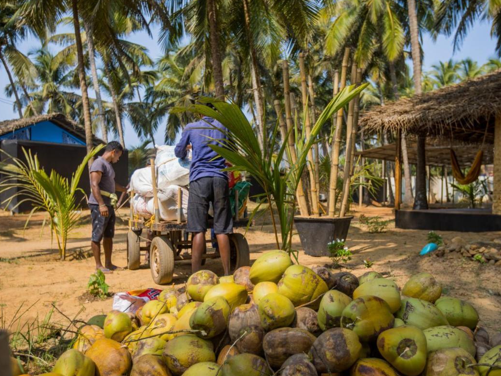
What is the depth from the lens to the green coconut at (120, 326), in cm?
197.9
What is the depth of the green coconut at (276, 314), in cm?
155.7
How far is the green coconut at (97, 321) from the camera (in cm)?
224.0
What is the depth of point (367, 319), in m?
1.52
